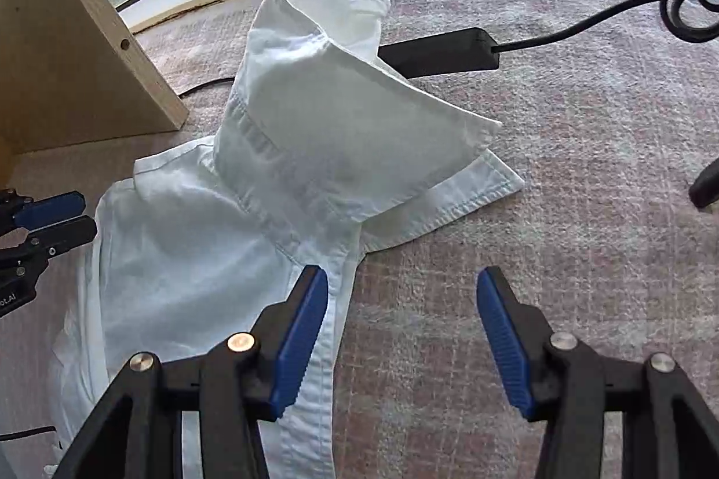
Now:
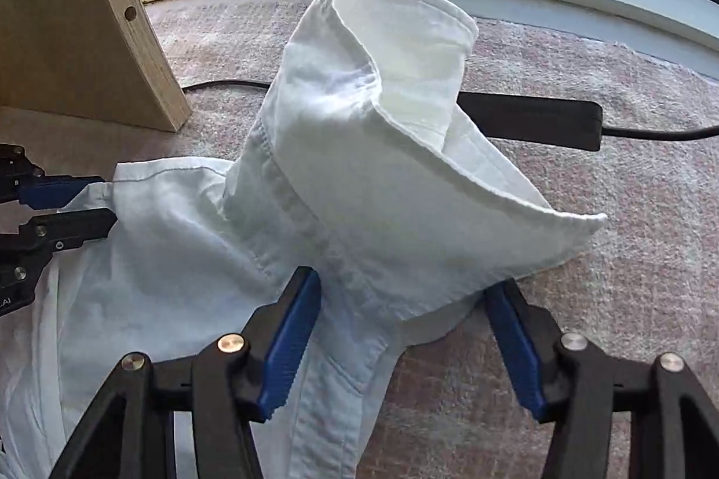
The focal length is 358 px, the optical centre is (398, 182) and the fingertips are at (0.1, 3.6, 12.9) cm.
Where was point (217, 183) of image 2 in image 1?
[208, 152]
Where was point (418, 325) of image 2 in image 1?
[373, 233]
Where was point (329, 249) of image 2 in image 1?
[295, 177]
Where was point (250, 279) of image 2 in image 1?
[239, 219]
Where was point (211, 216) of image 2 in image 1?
[207, 177]
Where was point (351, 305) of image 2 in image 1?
[316, 223]
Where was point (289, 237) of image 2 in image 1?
[263, 174]
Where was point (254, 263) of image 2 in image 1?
[240, 205]
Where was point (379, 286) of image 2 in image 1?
[338, 198]
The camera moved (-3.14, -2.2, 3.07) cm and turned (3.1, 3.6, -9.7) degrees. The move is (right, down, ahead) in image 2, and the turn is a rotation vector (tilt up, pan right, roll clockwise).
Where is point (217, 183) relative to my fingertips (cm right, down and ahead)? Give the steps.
Same point in image 1: (208, 152)
Lens distortion: too large to triangulate
Estimated depth ≈ 13.7 cm
Right of the camera ≈ -7.6 cm
Down from the camera ≈ 0.1 cm
Offset = (right, down, depth) - fingertips = (-7.6, 0.1, 13.7) - (0.1, 3.6, 12.9) = (-7.7, -3.5, 0.8) cm
Between the fingers? no
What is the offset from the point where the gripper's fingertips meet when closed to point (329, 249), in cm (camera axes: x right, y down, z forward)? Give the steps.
Same point in image 1: (295, 177)
Lens distortion: small
Corrected for the turn = (295, 177) rotated by (-3.1, -3.6, 9.7) degrees = (271, 177)
Parallax in y = 177 - 249 = -72 px
Pixels from centre = 177 - 182 = -5 px
Depth = (focal length × move down - pixels from centre × move ahead) / parallax = (358 × (-2.2) - (-5) × 3.07) / (-72) = (-787.6 - (-15.35)) / (-72) = -772.25 / (-72) = 10.7 cm
Right of the camera = (x - centre x) × depth / focal length = (329 - 398) × 10.7 / 358 = -2.1 cm
Down from the camera = (y - centre y) × depth / focal length = (249 - 182) × 10.7 / 358 = 2.0 cm
Offset = (right, down, depth) - fingertips = (-2.1, 2.0, 10.7) - (0.1, 3.6, 12.9) = (-2.2, -1.6, -2.2) cm
Between the fingers? no
